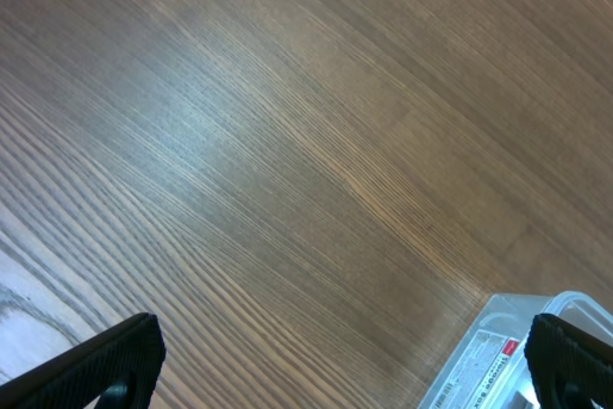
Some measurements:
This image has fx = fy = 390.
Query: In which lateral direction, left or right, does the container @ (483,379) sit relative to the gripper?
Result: Right.
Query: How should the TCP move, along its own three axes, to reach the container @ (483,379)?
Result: 3.8 inches right, 6.5 inches down and 4.6 inches forward.
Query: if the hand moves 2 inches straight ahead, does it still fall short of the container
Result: Yes.
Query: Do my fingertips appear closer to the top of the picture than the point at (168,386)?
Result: Yes.
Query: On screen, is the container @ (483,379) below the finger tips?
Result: Yes.
